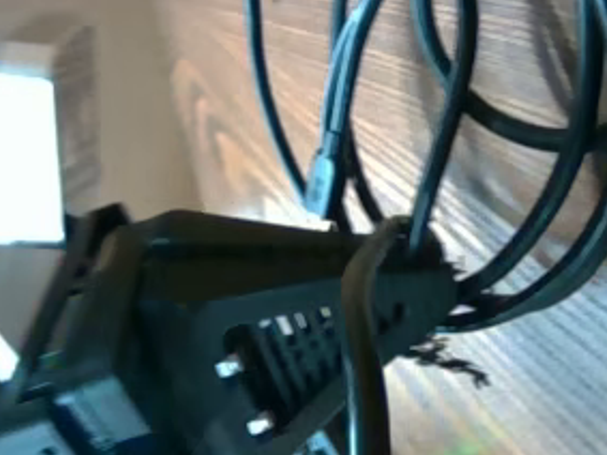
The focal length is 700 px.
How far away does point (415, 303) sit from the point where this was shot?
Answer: Around 7.0 in
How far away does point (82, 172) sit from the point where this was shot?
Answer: Around 6.5 in
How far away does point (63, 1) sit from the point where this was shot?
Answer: Around 29.3 in
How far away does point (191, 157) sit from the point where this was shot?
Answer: Around 32.1 in
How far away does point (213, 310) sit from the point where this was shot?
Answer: Around 6.4 in
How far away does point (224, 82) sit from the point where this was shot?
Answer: Around 21.3 in
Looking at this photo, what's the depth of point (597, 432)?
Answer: Around 7.8 in
